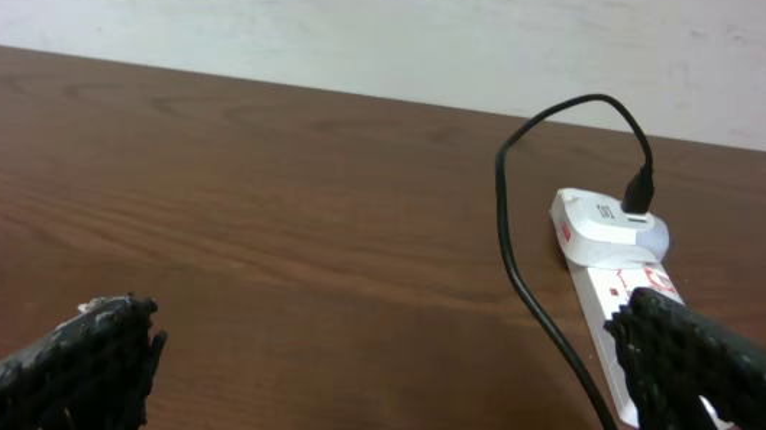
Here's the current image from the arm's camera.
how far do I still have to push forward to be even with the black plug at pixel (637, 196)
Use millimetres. 225 mm
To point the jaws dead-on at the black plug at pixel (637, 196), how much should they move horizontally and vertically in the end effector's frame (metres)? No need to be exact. right by 0.19 m and down by 0.09 m
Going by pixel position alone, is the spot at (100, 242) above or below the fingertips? above
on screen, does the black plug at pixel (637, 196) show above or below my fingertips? above
